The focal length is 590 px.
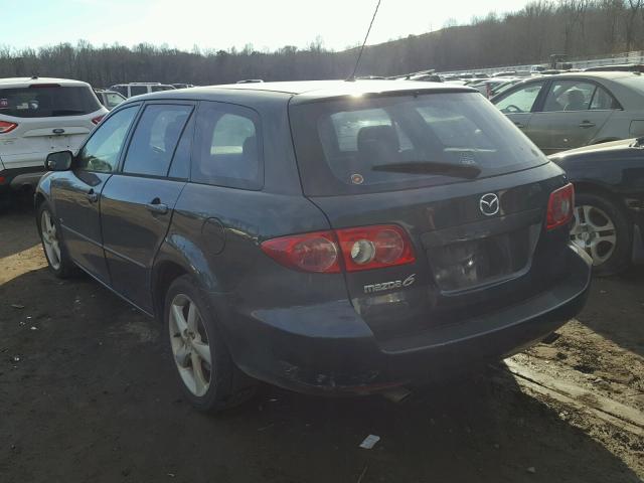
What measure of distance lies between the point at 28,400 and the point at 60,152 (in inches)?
87.6

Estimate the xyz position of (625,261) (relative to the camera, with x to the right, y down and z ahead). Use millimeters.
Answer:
(2487, 161, 4805)

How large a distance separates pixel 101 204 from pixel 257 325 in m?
2.09

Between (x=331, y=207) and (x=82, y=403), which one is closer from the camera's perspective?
(x=331, y=207)

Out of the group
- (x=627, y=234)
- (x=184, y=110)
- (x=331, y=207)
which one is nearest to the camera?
(x=331, y=207)

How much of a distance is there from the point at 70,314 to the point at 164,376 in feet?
4.95

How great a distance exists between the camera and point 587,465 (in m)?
2.61

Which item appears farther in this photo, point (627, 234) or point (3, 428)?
point (627, 234)

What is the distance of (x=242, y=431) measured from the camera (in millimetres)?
2988

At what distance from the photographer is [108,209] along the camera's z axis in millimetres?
3926

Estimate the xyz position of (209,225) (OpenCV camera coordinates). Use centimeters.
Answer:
(-53, -7, 279)

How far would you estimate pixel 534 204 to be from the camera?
280 cm

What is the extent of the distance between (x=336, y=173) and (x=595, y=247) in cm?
336

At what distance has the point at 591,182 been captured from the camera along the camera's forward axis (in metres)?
4.90

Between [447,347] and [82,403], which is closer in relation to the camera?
[447,347]

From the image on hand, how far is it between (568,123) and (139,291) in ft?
20.1

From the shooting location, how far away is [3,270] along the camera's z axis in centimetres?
594

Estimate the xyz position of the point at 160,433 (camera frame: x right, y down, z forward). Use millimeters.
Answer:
(-827, 981, 3000)

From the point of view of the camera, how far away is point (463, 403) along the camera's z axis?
315cm

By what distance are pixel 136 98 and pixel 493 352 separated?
9.74 ft

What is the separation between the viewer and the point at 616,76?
23.9ft

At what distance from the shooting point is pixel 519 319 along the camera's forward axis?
2.66 metres

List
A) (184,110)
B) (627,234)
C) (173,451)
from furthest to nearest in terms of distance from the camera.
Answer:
(627,234) → (184,110) → (173,451)
